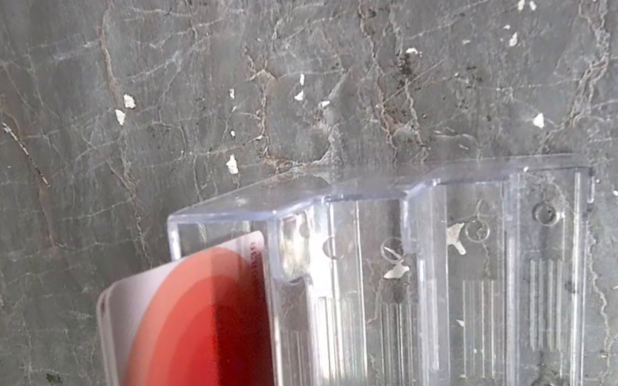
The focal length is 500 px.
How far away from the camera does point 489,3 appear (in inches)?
6.87

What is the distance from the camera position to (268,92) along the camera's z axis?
19.5cm

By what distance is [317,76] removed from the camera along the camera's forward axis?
190 mm

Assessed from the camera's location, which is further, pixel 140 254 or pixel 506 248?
pixel 140 254

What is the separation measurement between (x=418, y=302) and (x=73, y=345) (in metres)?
0.164

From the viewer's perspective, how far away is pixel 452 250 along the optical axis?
18.6 cm

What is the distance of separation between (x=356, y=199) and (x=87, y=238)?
0.125 meters

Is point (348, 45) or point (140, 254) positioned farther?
point (140, 254)

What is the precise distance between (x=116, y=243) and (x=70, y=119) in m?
0.054

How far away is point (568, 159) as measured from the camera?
173 millimetres

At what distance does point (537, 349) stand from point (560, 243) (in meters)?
0.038

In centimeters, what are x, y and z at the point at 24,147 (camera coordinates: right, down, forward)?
(-13.1, -1.9, 22.5)

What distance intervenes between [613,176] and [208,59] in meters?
0.151

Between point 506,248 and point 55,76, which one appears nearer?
point 506,248

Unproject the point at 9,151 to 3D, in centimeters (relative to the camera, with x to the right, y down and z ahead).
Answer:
(-13.9, -1.7, 22.7)

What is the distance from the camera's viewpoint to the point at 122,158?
0.701 feet

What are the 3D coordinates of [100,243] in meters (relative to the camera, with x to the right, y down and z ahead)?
(-0.095, 0.022, 0.221)

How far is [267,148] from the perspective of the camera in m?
0.198

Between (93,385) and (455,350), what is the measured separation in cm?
17.0

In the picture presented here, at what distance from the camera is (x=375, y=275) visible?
18.9cm

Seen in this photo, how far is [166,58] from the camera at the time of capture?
0.668 feet
